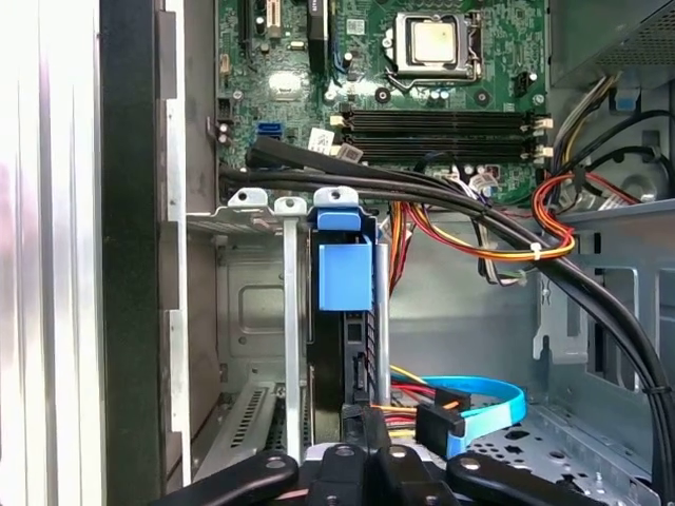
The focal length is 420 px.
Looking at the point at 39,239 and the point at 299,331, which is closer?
the point at 299,331

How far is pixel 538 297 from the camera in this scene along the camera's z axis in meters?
0.27

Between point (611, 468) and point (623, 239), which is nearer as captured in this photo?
point (611, 468)

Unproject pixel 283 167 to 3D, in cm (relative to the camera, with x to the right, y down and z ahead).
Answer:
(-3.3, -5.6, 25.4)

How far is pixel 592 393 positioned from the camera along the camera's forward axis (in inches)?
10.60

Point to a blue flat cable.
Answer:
(494, 416)

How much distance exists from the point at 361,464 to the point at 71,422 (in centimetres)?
30.1

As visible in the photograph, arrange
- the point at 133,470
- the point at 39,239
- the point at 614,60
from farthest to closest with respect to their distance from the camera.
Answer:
the point at 39,239, the point at 614,60, the point at 133,470

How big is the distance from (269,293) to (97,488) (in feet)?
0.65

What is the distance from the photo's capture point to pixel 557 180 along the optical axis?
283 mm

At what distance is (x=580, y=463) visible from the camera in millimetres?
220

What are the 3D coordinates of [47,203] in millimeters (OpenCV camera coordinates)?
(-218, -41, 310)

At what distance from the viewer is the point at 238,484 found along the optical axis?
94 mm

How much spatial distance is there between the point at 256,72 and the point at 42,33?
0.17 metres

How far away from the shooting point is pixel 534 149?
0.983 ft

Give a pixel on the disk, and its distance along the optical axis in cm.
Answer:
[357, 358], 16.9 cm

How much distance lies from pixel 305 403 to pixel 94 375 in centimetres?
22.6

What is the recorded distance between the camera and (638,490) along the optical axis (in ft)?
0.61

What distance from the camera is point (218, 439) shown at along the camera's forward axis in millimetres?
216

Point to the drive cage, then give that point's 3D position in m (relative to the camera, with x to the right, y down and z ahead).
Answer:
[248,317], at (-0.068, 0.045, 0.314)
